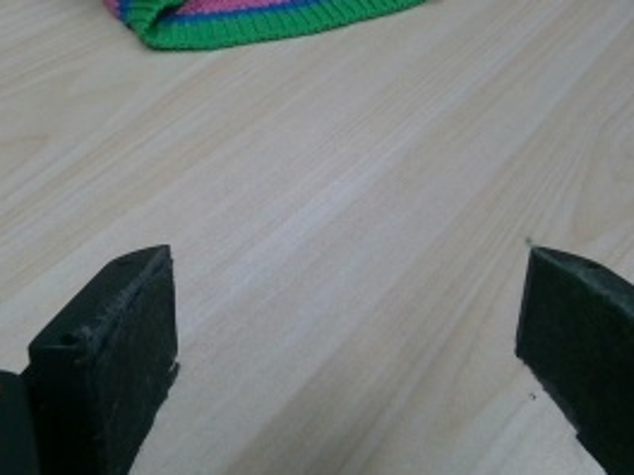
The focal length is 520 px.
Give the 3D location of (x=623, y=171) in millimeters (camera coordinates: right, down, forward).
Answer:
(117, -25, 203)

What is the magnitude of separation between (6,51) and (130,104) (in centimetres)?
6.3

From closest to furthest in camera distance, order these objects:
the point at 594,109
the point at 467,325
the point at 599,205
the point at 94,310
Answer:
1. the point at 94,310
2. the point at 467,325
3. the point at 599,205
4. the point at 594,109

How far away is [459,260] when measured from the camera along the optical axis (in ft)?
0.574

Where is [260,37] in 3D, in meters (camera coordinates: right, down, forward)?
(-0.025, -0.087, 0.228)

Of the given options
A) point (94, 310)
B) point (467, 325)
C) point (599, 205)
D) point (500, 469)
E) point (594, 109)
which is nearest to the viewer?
point (94, 310)

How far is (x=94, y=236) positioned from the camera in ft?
0.551

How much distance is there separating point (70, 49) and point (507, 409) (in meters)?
0.214

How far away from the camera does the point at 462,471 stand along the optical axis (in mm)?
138

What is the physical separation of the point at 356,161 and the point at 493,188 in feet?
0.167

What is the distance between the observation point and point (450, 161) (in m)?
0.198

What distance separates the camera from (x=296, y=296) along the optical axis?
0.533ft

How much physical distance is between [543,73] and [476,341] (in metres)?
0.137

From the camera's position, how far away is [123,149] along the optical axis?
189mm

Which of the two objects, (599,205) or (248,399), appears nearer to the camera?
(248,399)

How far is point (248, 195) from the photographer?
0.182 meters

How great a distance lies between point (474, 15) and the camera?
0.252 m

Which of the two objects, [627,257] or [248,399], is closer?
[248,399]

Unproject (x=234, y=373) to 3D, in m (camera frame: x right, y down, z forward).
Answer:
(-0.024, 0.039, 0.147)

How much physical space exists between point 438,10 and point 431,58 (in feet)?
0.122

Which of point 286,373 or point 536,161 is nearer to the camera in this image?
point 286,373

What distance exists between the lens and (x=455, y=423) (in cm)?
14.5

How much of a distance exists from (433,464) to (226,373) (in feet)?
0.201
